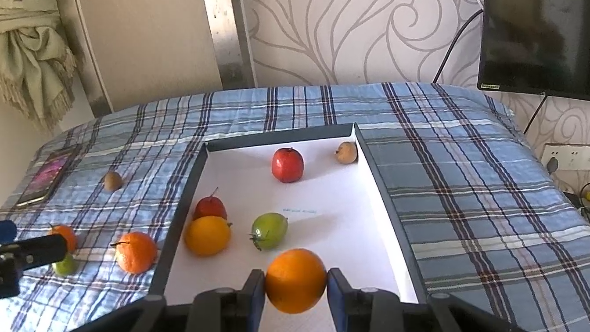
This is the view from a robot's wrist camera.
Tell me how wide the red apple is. 3.4 cm.
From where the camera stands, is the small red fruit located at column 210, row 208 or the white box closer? The white box.
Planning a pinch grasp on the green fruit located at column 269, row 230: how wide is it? 2.8 cm.
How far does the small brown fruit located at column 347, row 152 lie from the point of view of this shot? 34.4 cm.
